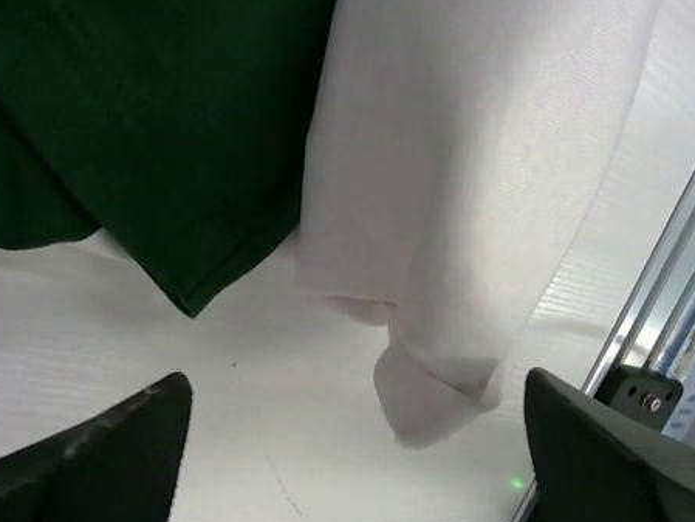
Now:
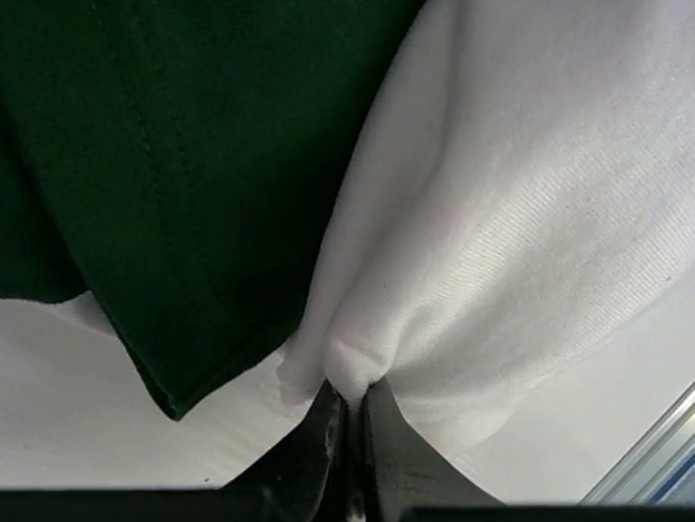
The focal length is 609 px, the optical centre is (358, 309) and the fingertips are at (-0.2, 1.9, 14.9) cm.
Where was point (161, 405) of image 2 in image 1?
[178, 305]
